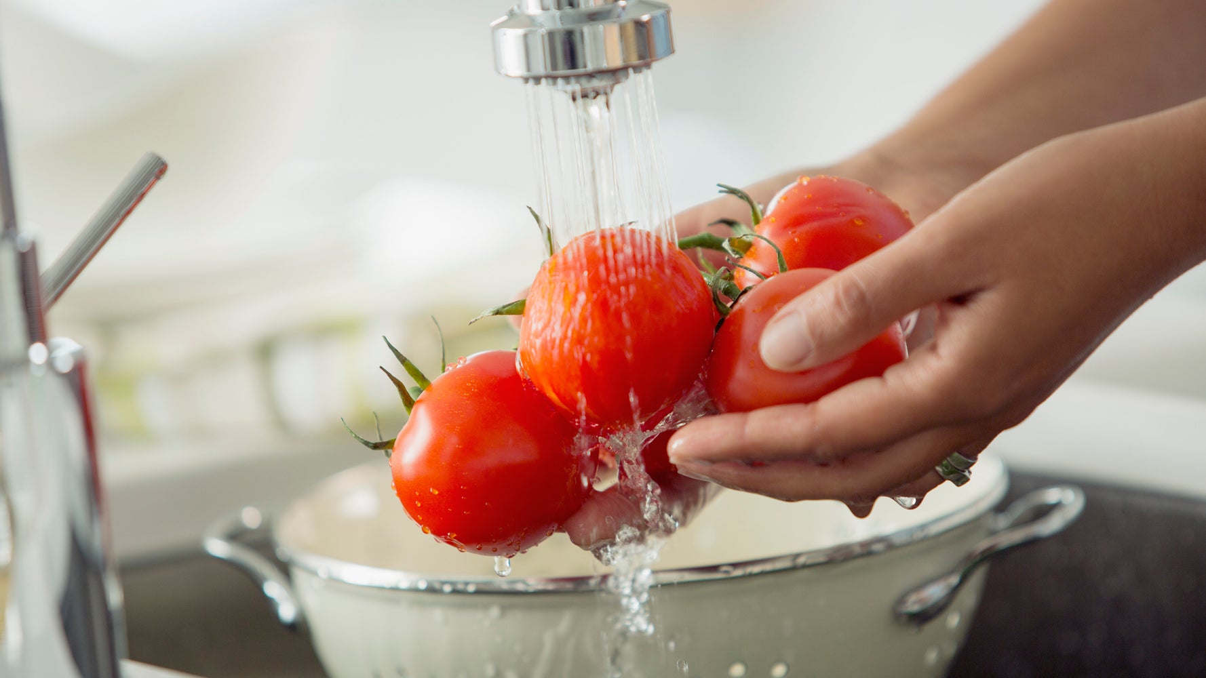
depth reading for the red tomato at (488, 460): 58.4 cm
the colander handle at (1004, 538) observed depth: 68.8 cm
closest to lens, the spot at pixel (672, 338) or the spot at pixel (918, 156): The spot at pixel (672, 338)
